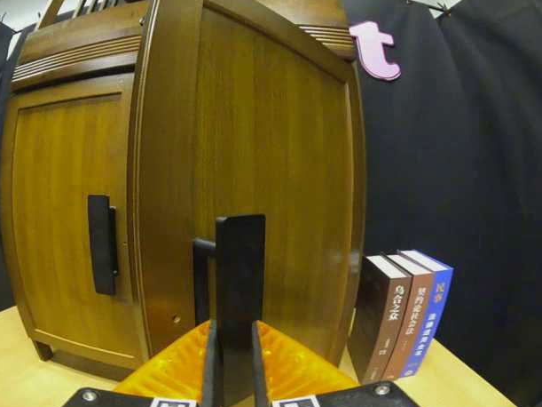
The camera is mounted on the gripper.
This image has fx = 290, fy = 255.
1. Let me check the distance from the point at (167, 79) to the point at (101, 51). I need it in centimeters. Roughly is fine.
32cm
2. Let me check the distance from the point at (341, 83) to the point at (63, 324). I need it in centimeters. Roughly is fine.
65cm
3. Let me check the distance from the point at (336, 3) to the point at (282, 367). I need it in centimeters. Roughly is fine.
51cm
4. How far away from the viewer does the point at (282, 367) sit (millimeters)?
97mm
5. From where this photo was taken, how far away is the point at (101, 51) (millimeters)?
324mm
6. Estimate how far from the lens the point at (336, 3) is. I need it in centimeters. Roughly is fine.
35cm
